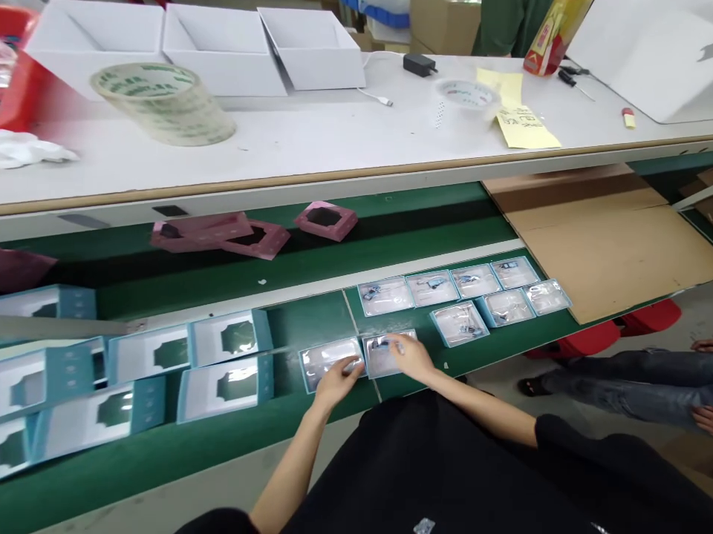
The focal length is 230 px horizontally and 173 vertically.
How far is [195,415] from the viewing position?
0.647m

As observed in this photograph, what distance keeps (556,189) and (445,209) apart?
0.535 meters

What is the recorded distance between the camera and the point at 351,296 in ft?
2.371

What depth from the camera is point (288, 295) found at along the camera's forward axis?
77.5cm

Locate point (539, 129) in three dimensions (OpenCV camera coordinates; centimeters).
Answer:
(30.5, -31.9, 32.2)

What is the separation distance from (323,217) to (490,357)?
74.9 centimetres

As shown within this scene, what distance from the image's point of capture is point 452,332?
604 millimetres

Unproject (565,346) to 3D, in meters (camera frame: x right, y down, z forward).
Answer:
(0.912, 0.488, 0.811)

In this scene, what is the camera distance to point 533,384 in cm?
104.5

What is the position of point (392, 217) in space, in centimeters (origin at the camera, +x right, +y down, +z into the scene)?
(12.4, -23.1, 82.4)

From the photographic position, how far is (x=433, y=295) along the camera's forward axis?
2.152 ft

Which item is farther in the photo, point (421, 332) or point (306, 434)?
point (421, 332)

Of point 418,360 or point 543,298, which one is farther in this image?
point 543,298

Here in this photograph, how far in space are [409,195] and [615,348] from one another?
223.3 cm

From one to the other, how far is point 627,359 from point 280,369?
1386 mm

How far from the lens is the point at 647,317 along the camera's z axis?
2.548ft

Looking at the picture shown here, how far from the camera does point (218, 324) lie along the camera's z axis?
2.558 ft

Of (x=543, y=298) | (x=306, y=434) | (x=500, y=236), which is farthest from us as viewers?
(x=500, y=236)

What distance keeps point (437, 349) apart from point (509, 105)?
0.754 m

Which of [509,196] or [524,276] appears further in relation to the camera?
[509,196]

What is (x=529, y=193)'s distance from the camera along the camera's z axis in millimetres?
783

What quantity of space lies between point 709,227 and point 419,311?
1532 millimetres

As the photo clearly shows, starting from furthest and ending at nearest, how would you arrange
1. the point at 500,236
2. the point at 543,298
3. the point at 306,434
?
the point at 500,236
the point at 543,298
the point at 306,434
